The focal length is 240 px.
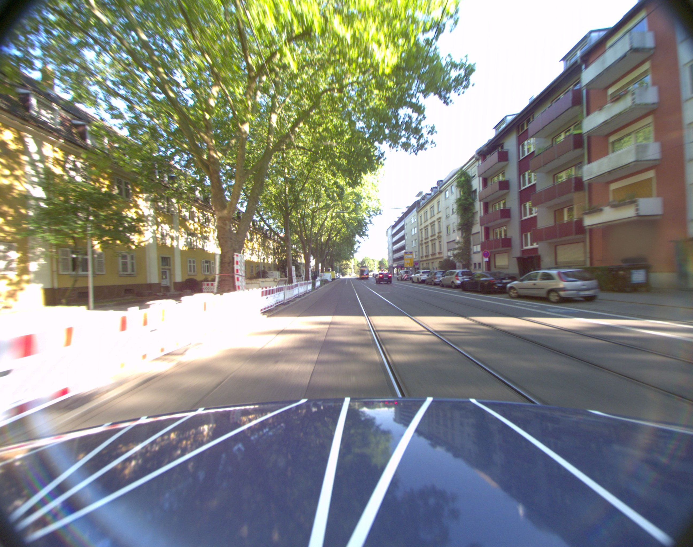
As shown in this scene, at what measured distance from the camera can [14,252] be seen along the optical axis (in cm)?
1243

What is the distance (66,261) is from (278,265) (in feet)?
152

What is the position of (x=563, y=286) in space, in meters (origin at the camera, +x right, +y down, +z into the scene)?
(8.68, 0.43, 9.79)

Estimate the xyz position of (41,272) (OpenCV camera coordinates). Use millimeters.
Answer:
(-17028, -190, 13502)

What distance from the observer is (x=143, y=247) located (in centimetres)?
2038

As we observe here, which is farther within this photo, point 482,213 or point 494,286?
point 482,213

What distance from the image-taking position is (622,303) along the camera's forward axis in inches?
391

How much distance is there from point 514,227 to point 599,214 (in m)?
10.0

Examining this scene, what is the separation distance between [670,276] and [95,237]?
103ft

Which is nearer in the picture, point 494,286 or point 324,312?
point 324,312

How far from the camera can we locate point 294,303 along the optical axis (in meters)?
15.5

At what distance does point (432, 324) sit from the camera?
25.0ft

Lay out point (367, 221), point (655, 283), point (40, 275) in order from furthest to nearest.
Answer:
1. point (367, 221)
2. point (40, 275)
3. point (655, 283)

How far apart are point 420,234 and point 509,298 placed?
4135 cm

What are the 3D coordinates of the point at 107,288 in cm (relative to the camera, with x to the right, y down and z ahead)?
(-1695, 84, 1720)

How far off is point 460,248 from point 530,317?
80.8 feet

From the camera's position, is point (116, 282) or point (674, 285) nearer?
point (674, 285)

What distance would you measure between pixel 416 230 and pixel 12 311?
54.2 metres

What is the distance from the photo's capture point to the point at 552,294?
34.3 ft

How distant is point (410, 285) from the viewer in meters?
29.6

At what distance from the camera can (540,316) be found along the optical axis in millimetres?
8507

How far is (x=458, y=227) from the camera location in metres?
33.9

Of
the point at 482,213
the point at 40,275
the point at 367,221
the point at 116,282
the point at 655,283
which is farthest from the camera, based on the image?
the point at 367,221
